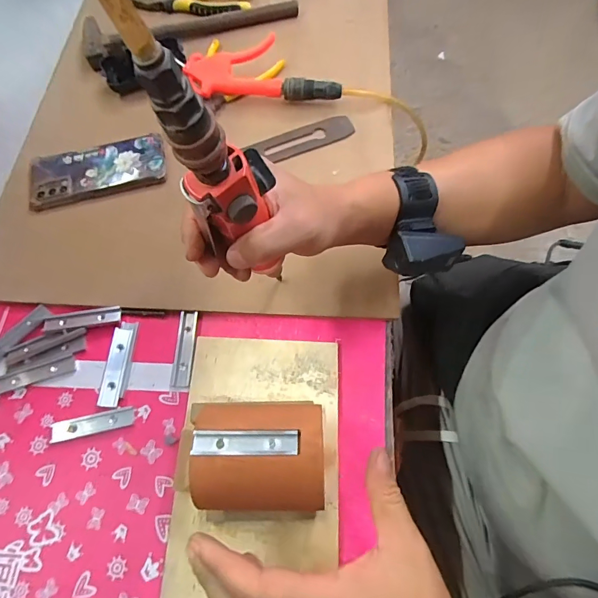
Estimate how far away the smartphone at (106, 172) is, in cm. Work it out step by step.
Edges: (28, 187), (165, 157)
Physical span across the line of sight ≈ 17.3 cm
Span in pixels = √((165 − 28)² + (187 − 157)²) = 140 px
Focal length ≈ 390 px
Distance from the camera = focal length × physical span / span in pixels = 390 × 17.3 / 140 = 48.2 cm
